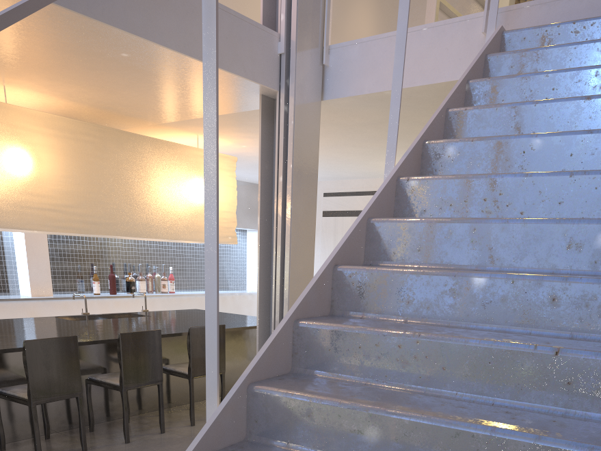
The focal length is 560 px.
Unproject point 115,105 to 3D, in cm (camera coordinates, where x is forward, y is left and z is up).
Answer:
(256, 72, 43)

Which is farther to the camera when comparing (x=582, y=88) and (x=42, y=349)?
(x=42, y=349)

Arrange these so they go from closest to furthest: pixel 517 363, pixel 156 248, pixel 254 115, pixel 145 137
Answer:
pixel 517 363 → pixel 254 115 → pixel 145 137 → pixel 156 248

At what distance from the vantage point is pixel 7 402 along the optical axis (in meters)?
1.98

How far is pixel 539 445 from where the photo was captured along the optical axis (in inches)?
23.7

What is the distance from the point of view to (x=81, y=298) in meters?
3.48

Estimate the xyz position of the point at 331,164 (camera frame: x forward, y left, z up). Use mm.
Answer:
(3751, -184, 328)

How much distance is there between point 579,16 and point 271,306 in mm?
1284

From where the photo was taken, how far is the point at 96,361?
7.47 ft

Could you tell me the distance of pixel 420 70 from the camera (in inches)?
83.0

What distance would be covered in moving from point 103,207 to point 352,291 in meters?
1.83

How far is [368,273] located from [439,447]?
40 centimetres

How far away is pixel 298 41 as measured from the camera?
2.22 metres

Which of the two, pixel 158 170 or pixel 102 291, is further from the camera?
pixel 102 291

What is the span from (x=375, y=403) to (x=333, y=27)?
3.20m

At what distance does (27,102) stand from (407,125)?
5.00 ft

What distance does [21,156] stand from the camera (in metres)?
2.34

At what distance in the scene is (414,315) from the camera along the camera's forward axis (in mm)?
955

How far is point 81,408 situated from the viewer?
75.1 inches

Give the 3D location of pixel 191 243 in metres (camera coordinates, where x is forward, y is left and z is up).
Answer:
(4.46, 0.81, -0.14)

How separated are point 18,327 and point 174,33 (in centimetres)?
131

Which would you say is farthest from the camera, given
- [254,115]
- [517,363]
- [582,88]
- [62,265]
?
[62,265]

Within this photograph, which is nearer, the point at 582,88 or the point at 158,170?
the point at 582,88
